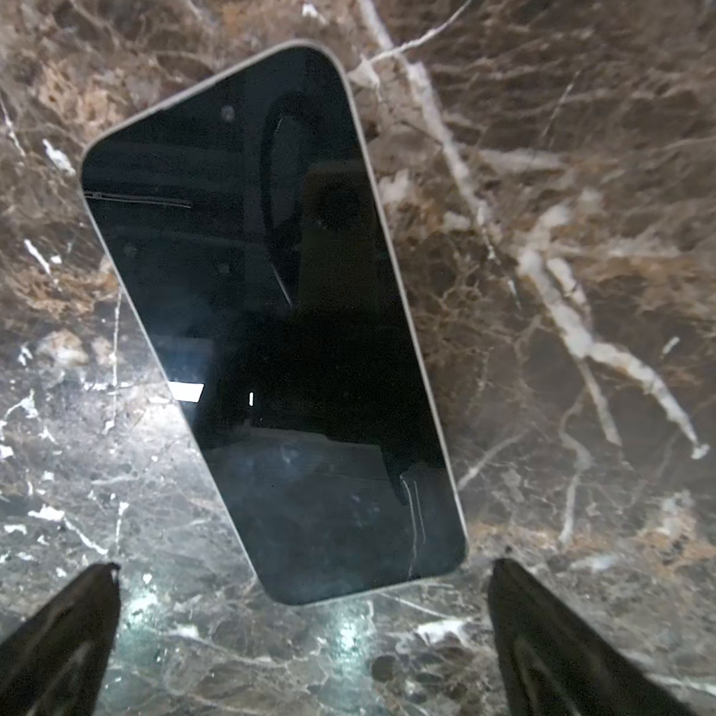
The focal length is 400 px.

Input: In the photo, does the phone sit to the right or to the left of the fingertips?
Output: left
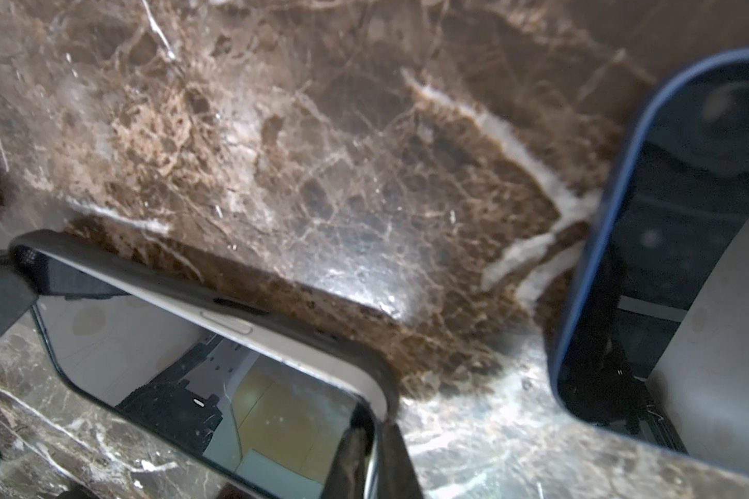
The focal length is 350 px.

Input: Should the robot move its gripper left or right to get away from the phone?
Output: left
